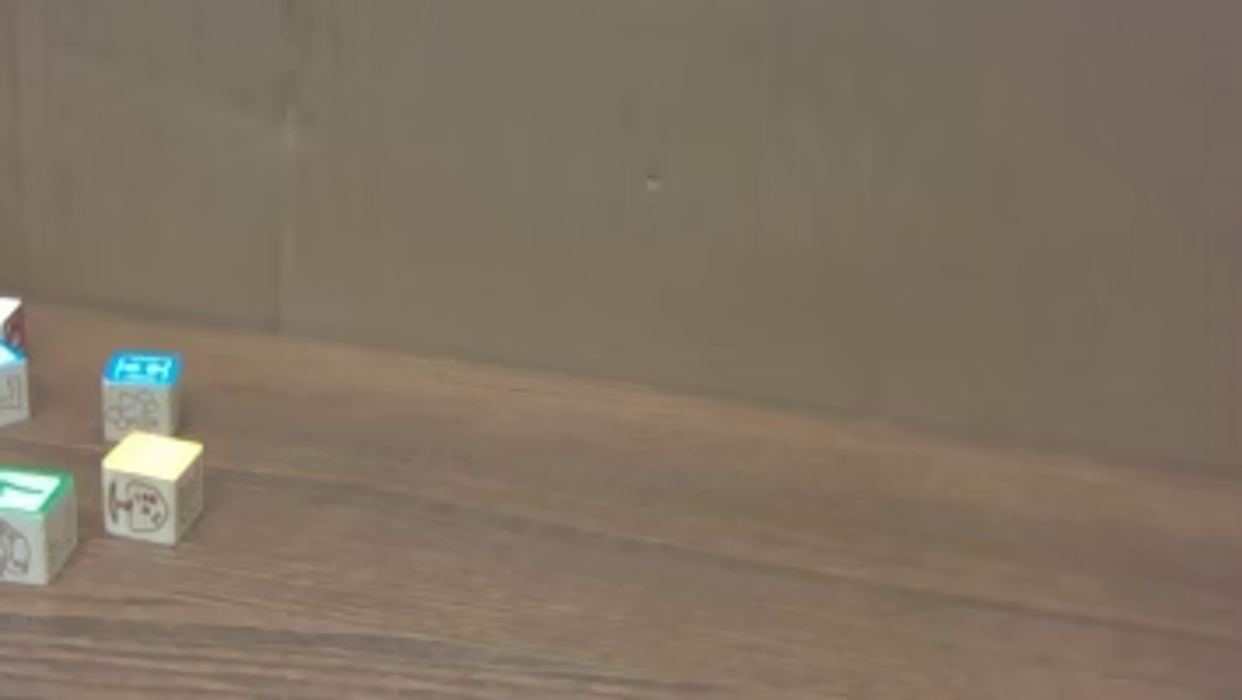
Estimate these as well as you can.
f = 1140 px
Query: Would you mind estimating how wide the cream cube at pixel (148, 477) is?
Result: About 3.7 centimetres
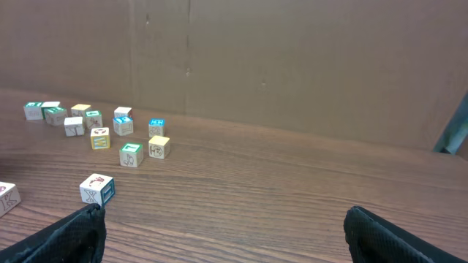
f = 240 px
Query: Would you mind estimating how wide the tree-picture cube at pixel (159, 147) is?
Result: About 3.7 centimetres
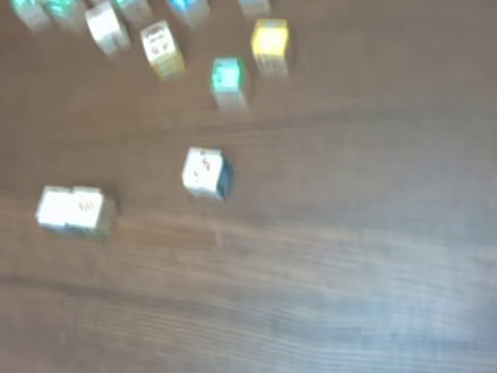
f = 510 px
Query: Would you mind estimating how wide the cube at pixel (205, 168) is?
Result: About 4.2 centimetres
